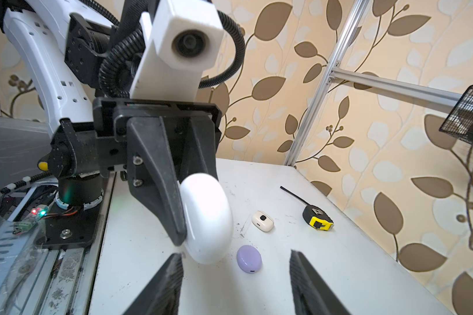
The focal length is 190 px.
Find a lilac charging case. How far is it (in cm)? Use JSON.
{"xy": [249, 260], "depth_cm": 37.5}
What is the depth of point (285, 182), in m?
0.755
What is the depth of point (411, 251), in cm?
54.3
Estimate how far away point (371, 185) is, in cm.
65.1
